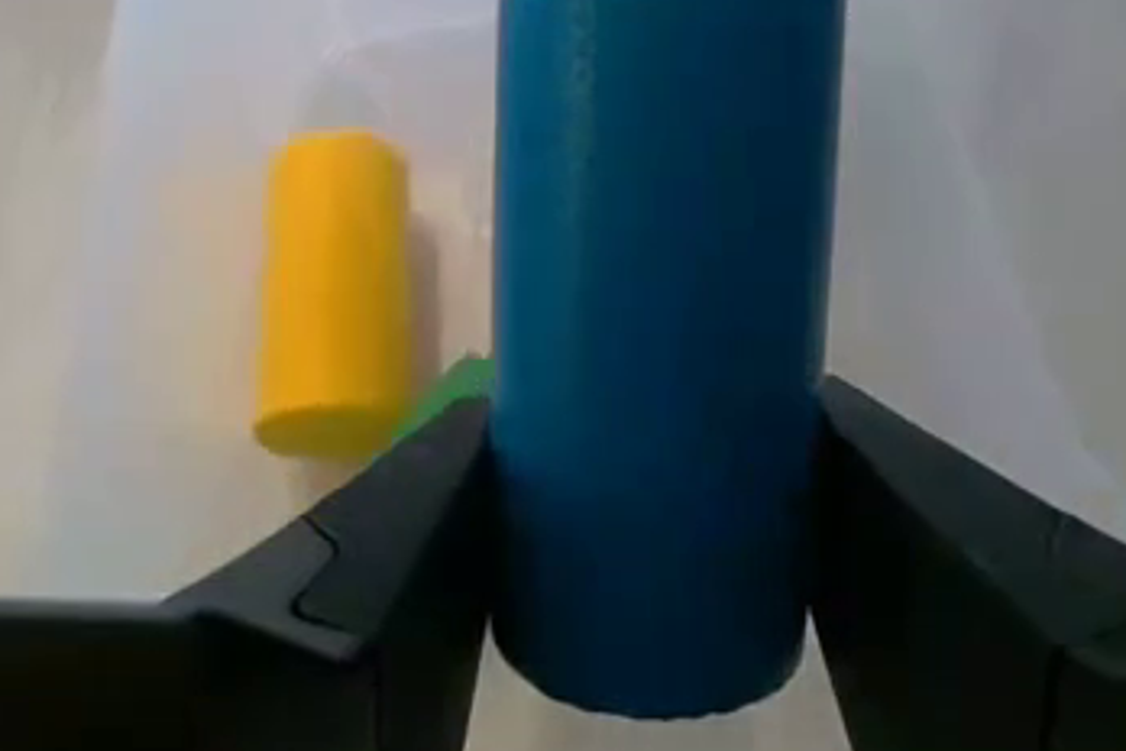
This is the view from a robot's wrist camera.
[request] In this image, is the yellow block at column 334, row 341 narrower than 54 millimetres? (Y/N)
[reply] Y.
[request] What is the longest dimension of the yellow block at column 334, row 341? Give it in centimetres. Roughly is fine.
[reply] 6 centimetres.
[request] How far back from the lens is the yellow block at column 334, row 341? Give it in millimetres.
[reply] 191 millimetres.
